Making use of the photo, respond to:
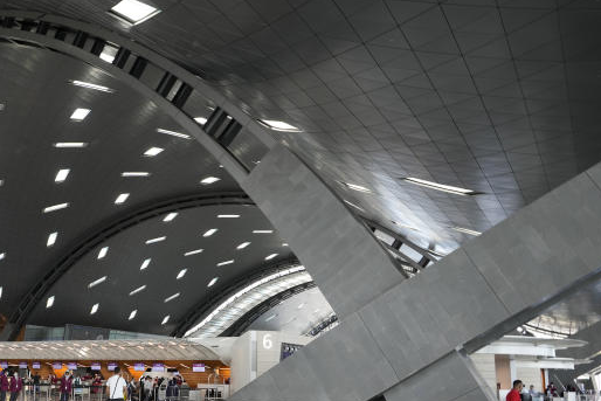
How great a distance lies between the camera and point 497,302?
13.7m

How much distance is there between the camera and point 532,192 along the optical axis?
78.1ft

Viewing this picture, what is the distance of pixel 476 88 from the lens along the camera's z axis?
15.9m

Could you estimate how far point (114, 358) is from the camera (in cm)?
4402

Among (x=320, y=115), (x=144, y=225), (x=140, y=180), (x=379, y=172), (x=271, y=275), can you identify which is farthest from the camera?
(x=271, y=275)

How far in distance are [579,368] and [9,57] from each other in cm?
6367

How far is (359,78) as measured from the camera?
646 inches

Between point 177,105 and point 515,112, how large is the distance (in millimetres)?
9504

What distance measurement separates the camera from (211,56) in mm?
17778

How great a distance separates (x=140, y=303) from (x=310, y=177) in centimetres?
5374

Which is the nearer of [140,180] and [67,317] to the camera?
[140,180]

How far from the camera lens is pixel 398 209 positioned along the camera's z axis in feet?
105

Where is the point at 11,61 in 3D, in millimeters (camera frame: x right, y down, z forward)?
(-12292, -5934, 26051)

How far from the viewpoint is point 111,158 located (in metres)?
38.0

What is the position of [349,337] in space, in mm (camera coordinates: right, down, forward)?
(1090, 3192, 15017)

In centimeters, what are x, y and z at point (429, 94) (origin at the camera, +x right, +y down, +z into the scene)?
(312, -261, 1650)

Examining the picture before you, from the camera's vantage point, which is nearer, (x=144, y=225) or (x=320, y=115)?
(x=320, y=115)

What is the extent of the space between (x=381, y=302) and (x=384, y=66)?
5.48 metres

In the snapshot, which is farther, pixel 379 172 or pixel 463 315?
pixel 379 172

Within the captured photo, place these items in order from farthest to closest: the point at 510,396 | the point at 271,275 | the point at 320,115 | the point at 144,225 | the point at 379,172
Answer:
the point at 271,275, the point at 144,225, the point at 379,172, the point at 320,115, the point at 510,396

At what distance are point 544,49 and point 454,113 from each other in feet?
12.3

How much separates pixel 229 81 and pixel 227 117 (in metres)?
1.09

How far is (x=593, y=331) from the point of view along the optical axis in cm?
5369
